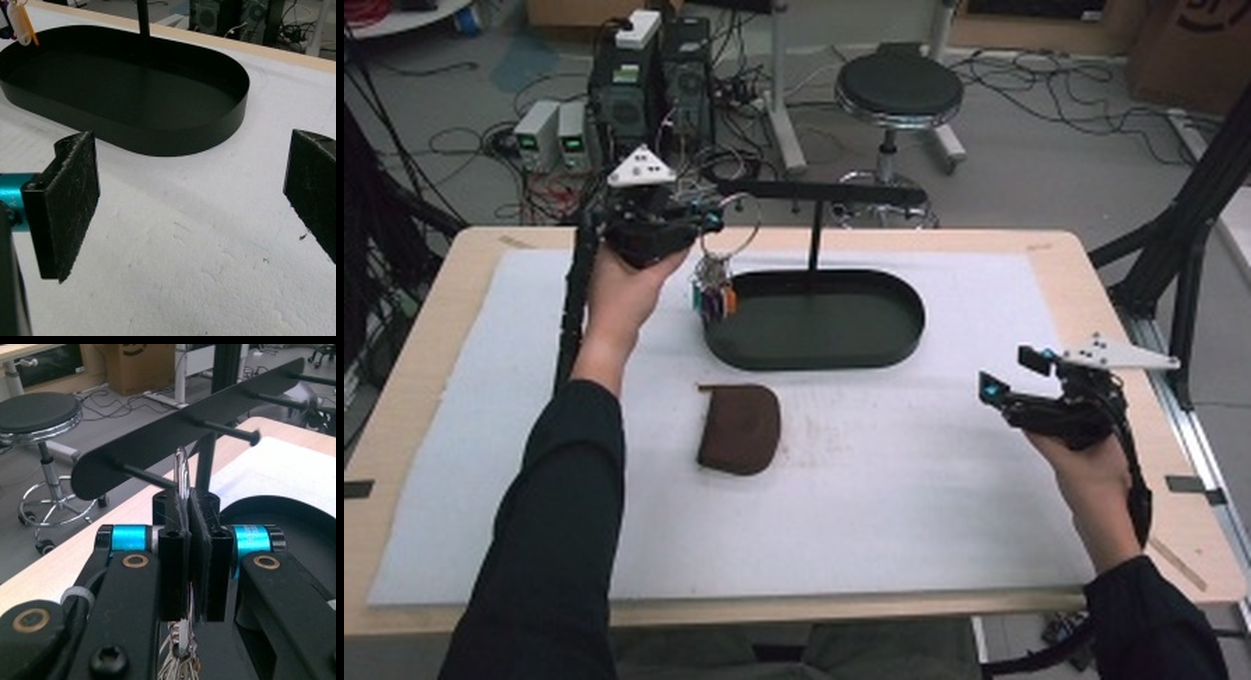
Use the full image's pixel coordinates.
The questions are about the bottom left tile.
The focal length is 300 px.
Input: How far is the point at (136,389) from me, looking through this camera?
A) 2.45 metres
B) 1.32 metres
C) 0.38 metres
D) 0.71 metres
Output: A
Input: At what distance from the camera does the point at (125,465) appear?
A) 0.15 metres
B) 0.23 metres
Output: A
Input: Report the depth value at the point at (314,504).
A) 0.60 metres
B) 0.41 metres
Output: B
